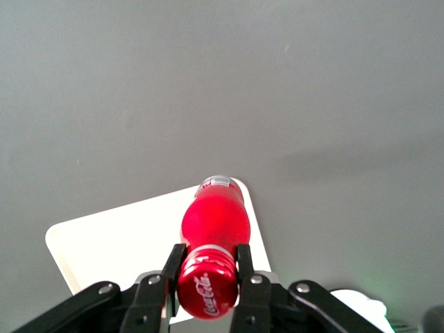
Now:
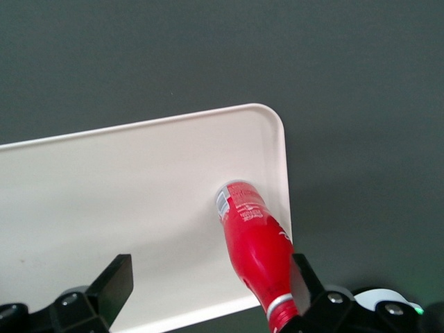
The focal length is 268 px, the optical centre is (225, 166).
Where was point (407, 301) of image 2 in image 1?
[372, 300]
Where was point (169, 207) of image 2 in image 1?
hidden
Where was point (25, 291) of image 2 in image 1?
hidden
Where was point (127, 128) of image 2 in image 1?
[153, 200]
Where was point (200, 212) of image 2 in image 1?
hidden
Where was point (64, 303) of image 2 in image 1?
on the gripper
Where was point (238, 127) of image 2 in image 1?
hidden
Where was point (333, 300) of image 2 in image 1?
on the gripper
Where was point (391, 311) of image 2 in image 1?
on the gripper
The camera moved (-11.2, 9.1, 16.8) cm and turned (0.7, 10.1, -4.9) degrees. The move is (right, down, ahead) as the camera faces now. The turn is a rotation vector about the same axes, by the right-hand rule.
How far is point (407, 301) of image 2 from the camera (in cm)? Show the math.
Same point in image 1: (372, 300)
Lens distortion: small
Without the rotation = (372, 300) rotated by (-0.7, -10.1, 4.9) degrees = (305, 304)
Parallax in x = 305 - 407 = -102 px
Pixels from centre = 305 - 225 = 80 px
Depth = (focal length * move right - pixels from centre * move ahead) / parallax = (268 * (-11.2) - 80 * 16.8) / (-102) = (-3001.6 - 1344) / (-102) = -4345.6 / (-102) = 42.6 cm
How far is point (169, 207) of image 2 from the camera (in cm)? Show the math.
Same point in image 1: hidden, so can't triangulate
Depth by eye ~ 30.9 cm
